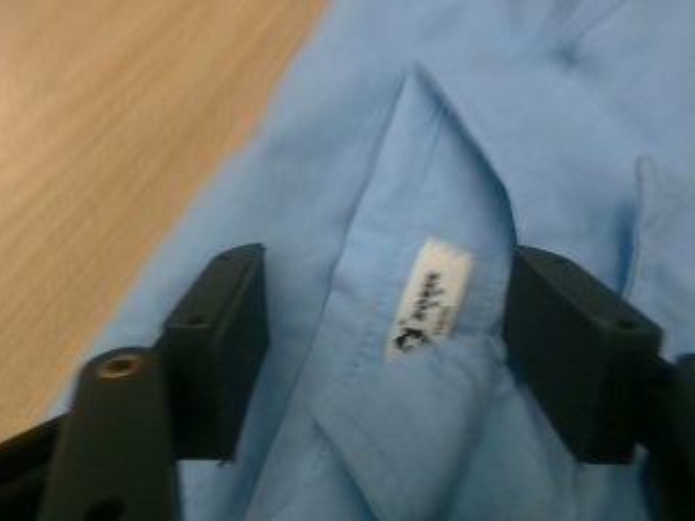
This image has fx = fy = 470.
Depth-wise, point (66, 237) or point (446, 426): which comes first?
Out of point (66, 237) and point (446, 426), closest to the camera is point (446, 426).

Estimate depth: the small white label seen at (433, 294).
The distance between the lens and the small white label seen at (433, 294) is 10.6 centimetres.

Camera distance of point (407, 159)?
The estimated depth of point (407, 159) from the camera is 12.6 centimetres.

